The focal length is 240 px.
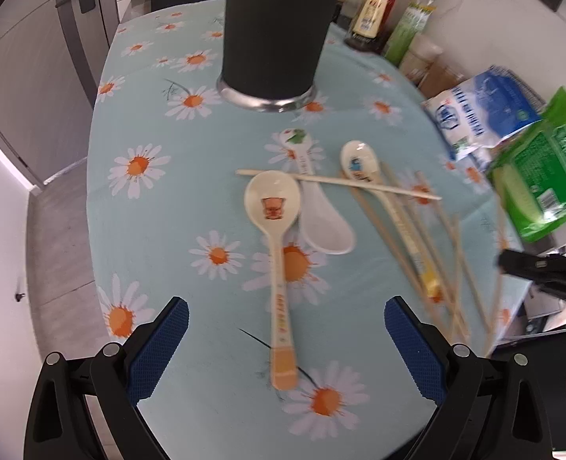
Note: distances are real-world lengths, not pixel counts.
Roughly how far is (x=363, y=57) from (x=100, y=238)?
0.464 metres

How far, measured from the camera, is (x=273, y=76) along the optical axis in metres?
0.205

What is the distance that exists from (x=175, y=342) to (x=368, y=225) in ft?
0.555

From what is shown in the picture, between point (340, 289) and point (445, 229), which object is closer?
point (340, 289)

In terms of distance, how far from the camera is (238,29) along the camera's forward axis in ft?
0.530

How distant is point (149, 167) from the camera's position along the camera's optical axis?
191 mm

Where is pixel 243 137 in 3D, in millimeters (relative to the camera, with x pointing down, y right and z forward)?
(-87, -38, 217)

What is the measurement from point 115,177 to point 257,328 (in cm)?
18.1

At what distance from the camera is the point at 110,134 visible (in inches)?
7.87

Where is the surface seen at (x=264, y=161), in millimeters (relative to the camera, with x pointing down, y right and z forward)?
(-60, -16, 209)

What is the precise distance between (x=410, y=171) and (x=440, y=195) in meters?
0.045

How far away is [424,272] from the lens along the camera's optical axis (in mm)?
179

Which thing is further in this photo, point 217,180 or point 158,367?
point 217,180

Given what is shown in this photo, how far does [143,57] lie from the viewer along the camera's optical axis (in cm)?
26.5

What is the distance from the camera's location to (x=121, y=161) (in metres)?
0.189

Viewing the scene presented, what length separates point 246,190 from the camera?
0.178m

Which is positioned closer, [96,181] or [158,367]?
[158,367]

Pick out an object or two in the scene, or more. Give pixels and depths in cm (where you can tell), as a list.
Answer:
- blue-and-white bag [482, 110]: 22.7 cm
- green package [549, 173]
- black holder [276, 35]: 16.1 cm
- cream spoon [277, 236]: 17.4 cm
- white spoon [320, 213]: 18.5 cm
